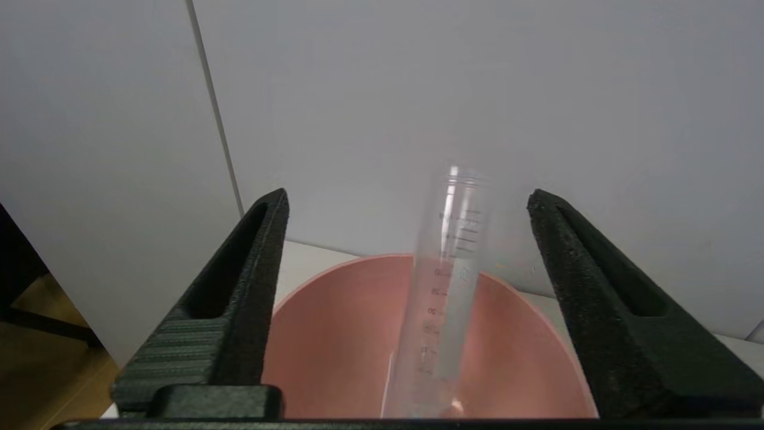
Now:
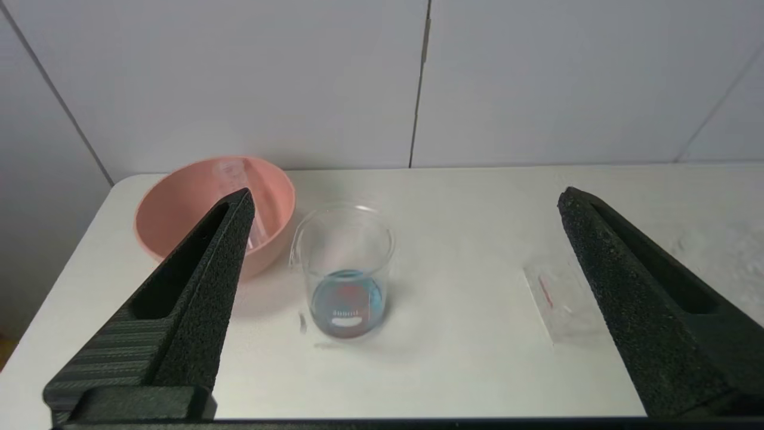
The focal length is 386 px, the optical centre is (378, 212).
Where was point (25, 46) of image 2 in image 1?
[196, 40]
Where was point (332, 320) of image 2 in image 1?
out of view
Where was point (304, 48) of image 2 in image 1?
[637, 80]
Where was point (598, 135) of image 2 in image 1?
out of view
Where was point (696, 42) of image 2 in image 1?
out of view
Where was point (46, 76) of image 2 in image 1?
[211, 86]
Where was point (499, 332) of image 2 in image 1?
out of view
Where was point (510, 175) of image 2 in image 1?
out of view
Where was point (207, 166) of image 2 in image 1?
[395, 265]
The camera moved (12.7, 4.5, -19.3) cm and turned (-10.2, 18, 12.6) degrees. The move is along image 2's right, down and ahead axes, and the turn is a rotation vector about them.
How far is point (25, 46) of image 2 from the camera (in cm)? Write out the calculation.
Same point in image 1: (196, 40)
Lens distortion: small
Corrected for the turn = (196, 40) rotated by (10.2, -18, -12.6) degrees = (-82, -35)
Parallax in x = -82 - 25 = -107 px
Pixels from centre = -82 - 378 = -460 px
Depth = (focal length * move right - pixels from centre * move ahead) / parallax = (386 * 12.7 - (-460) * (-19.3)) / (-107) = (4902.2 - 8878) / (-107) = -3975.8 / (-107) = 37.2 cm
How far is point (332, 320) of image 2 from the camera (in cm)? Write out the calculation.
Same point in image 1: out of view, so can't triangulate
Estimated depth ~ 33.8 cm
